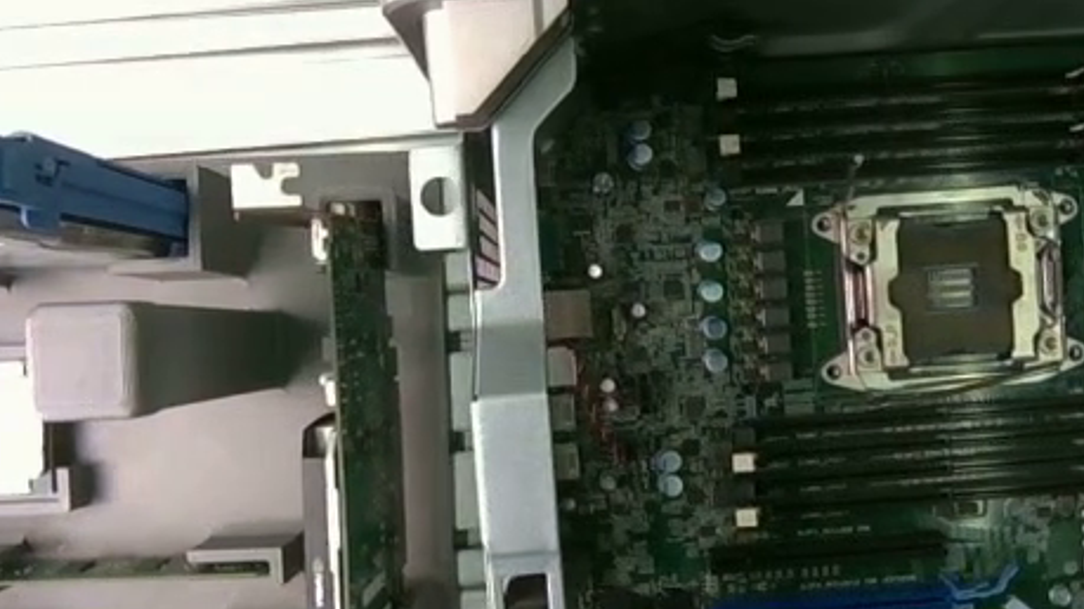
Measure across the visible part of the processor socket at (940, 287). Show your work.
Physical size: about 8.4 cm
Edge pixels: (841, 294), (1060, 280)
Apparent size = sqrt((1060 - 841)^2 + (294 - 280)^2) = 219 px
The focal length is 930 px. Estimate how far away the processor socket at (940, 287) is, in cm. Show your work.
Distance from the camera = focal length * physical size / apparent size = 930 * 8.4 / 219 = 35.7 cm
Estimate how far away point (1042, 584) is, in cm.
35.6
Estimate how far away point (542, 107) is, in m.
0.22
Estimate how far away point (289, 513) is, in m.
0.36
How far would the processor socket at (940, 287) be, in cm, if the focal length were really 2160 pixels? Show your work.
Distance from the camera = focal length * physical size / apparent size = 2160 * 8.4 / 219 = 82.8 cm
